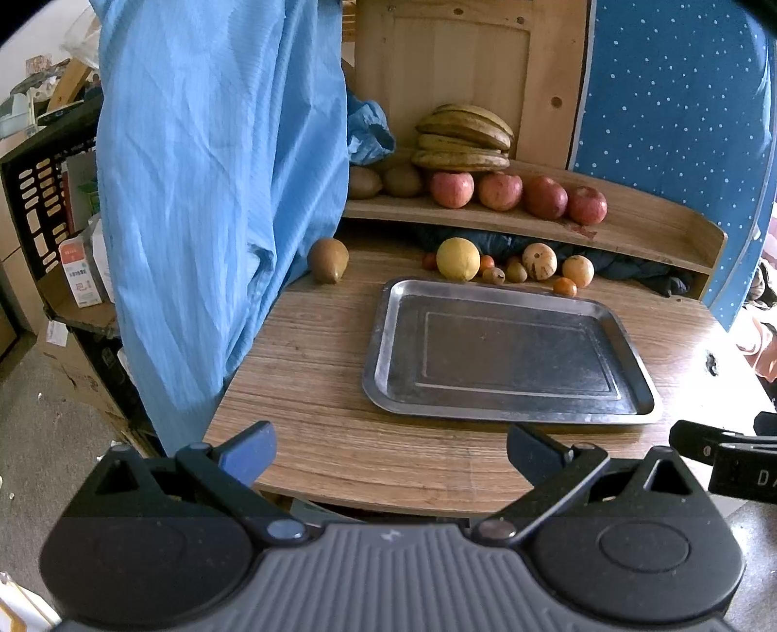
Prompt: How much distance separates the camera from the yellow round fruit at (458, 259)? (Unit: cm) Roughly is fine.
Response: The camera is 43 centimeters from the yellow round fruit at (458, 259).

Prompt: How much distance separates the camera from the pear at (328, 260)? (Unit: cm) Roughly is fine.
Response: The camera is 41 centimeters from the pear at (328, 260).

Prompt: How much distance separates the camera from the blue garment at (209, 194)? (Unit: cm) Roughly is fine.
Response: The camera is 25 centimeters from the blue garment at (209, 194).

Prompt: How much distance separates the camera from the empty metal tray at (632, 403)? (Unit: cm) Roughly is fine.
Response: The camera is 31 centimeters from the empty metal tray at (632, 403).

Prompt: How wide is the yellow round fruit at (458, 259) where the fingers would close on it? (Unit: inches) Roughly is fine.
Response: It's about 2 inches across.

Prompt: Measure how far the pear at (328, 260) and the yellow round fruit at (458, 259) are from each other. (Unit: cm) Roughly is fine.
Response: My estimate is 16 centimeters.

